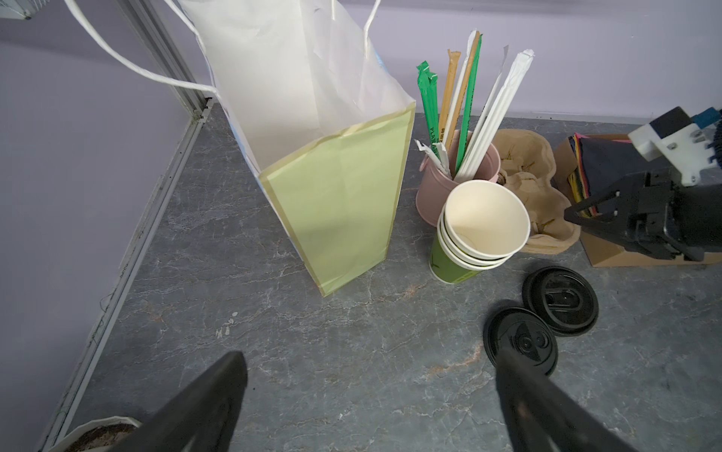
the black lid at (560, 297) left/right of gripper	Right
